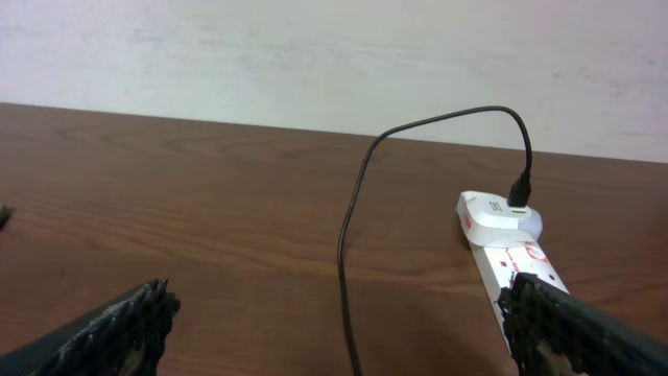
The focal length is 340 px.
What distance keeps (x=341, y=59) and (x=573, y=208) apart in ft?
1.303

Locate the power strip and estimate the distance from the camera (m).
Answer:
(517,260), 0.310 m

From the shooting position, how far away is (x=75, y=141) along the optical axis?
548 millimetres

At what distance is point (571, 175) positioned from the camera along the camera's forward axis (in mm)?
499

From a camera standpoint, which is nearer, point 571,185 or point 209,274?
point 209,274

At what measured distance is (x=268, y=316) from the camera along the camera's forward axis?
280 mm

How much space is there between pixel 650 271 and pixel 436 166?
0.865ft

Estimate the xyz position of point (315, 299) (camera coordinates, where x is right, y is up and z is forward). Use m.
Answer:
(-0.013, -0.098, 0.295)

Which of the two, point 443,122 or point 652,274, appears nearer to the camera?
point 652,274

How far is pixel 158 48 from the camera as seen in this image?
0.575 m

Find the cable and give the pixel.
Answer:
(340, 260)

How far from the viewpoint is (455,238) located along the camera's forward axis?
369mm

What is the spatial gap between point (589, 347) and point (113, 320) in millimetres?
97

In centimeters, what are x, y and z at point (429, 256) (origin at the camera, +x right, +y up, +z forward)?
(10.1, -7.1, 34.5)

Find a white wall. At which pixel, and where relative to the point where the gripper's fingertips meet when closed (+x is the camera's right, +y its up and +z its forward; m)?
(313, 52), offset (-0.028, 0.254, 0.461)

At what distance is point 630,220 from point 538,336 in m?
0.457

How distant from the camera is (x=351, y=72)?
22.27 inches

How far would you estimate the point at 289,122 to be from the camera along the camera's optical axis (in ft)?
2.046

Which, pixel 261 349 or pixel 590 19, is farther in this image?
pixel 590 19

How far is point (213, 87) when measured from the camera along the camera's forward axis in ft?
1.972
